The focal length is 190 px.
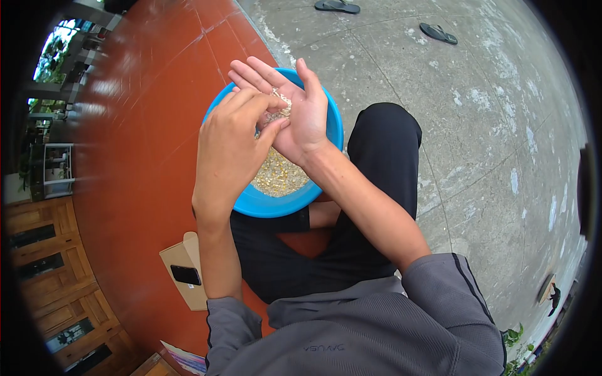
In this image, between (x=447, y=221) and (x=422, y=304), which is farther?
(x=447, y=221)

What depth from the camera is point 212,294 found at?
293 mm

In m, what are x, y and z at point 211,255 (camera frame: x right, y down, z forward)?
(-0.129, 0.093, 0.254)

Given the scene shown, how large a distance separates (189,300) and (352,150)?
2.814 ft

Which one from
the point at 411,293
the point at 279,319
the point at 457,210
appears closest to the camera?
the point at 411,293

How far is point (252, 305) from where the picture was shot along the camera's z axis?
0.73 m

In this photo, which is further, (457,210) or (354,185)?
(457,210)

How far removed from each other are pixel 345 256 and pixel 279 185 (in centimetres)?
26.8

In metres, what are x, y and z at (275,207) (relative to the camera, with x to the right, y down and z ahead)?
(-0.056, 0.035, 0.456)

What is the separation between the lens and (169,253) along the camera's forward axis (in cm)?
73.0

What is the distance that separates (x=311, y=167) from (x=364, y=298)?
0.27m

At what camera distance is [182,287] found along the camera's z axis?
2.125 feet

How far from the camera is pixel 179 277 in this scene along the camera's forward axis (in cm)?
63.2

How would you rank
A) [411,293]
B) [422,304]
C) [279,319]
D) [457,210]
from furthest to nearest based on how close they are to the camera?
[457,210], [279,319], [411,293], [422,304]

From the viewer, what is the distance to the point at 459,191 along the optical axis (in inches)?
28.04

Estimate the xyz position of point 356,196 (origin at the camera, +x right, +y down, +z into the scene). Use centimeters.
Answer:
(8.3, 0.6, 26.9)

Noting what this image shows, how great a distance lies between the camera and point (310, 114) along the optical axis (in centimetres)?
22.2

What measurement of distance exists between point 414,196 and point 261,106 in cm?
30.4

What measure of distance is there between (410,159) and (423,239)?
0.14 metres

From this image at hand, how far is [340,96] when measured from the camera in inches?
30.87

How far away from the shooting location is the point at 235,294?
32.7 centimetres

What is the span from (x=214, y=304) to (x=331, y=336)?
0.22 meters
